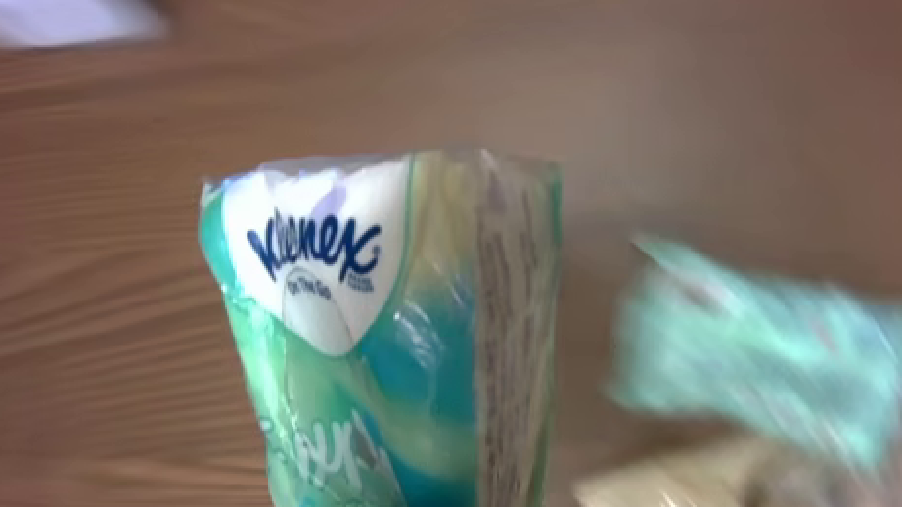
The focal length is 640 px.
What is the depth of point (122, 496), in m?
0.366
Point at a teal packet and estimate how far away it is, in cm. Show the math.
Pixel: (777, 353)
Endpoints: (750, 425), (787, 280)
Apparent size = sqrt((787 - 750)^2 + (425 - 280)^2) = 150 px
Real size ≈ 6.7 cm
Distance from the camera = focal length * real size / apparent size = 640 * 6.7 / 150 = 28.6 cm
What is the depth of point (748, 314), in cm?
27.6
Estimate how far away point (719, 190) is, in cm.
29.7
